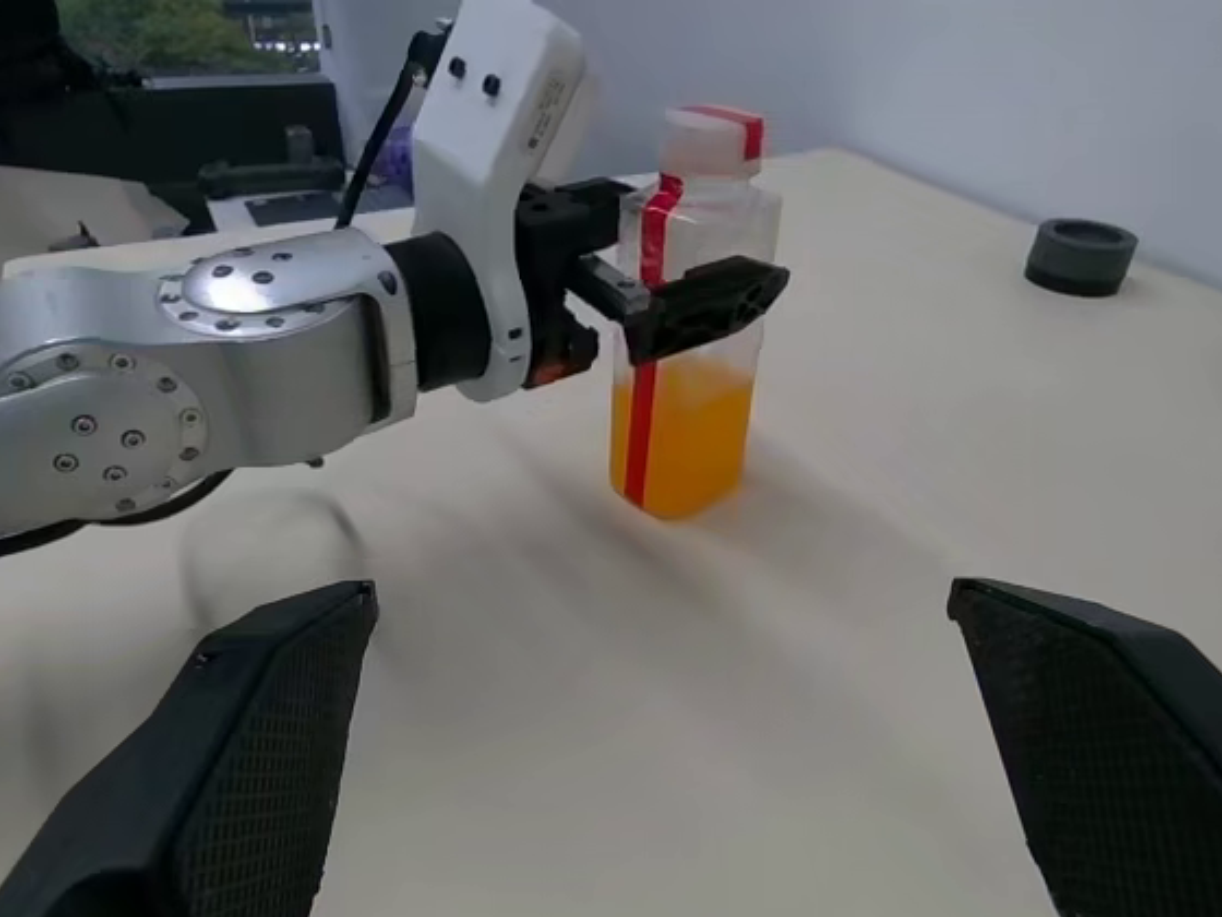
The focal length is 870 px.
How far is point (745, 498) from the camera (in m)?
0.384
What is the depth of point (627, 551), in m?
0.354
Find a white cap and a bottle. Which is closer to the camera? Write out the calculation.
White cap: at (712, 140), depth ≈ 27.0 cm
Bottle: at (684, 405), depth ≈ 34.5 cm
Comparison: 27.0 < 34.5
Closer: white cap
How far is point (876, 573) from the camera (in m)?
0.345
